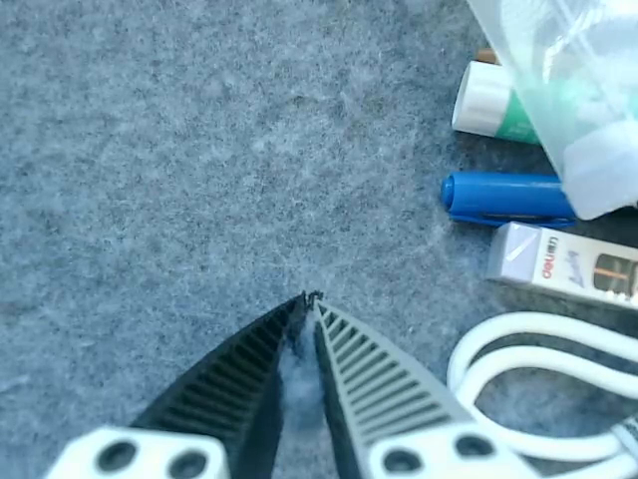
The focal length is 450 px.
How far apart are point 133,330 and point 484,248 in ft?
0.35

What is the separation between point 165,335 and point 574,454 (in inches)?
4.76

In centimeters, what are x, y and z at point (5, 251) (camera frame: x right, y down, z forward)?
(-9.8, 0.4, 14.0)

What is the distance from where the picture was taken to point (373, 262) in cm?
13.5

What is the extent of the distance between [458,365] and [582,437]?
0.04m

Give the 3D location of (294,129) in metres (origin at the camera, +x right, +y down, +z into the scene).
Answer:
(-0.009, -0.035, 0.143)

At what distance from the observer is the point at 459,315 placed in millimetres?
132

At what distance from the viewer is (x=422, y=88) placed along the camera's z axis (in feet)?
0.47

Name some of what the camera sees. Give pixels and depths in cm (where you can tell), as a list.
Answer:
- blue pen (507, 198): 13.0 cm
- small white box (570, 270): 12.3 cm
- looped white cable (541, 357)

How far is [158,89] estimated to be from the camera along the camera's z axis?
0.480 ft

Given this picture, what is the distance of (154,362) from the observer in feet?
0.44

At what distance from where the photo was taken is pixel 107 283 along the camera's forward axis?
0.14 meters

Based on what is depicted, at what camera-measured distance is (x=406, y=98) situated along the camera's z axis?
0.14 meters

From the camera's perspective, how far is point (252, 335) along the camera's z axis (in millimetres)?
108

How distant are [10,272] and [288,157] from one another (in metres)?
0.09
